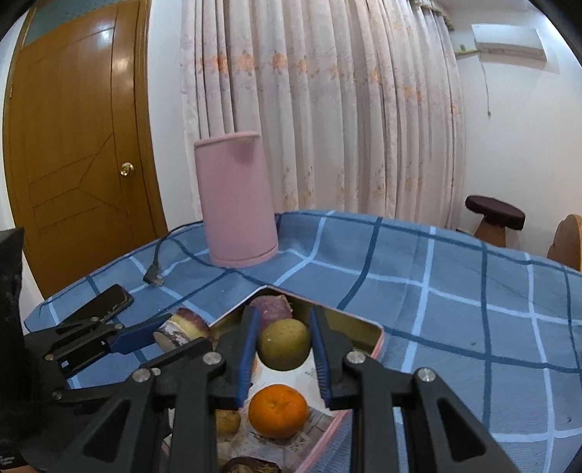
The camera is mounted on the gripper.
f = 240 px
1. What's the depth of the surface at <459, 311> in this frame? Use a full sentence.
From the lens, the surface at <459, 311> is about 250 mm away.
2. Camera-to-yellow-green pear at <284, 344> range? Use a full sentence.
In camera coordinates, the yellow-green pear at <284, 344> has a depth of 96 mm.
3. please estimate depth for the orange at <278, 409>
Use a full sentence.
From the lens, the orange at <278, 409> is about 136 mm away.
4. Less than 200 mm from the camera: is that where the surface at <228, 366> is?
Yes
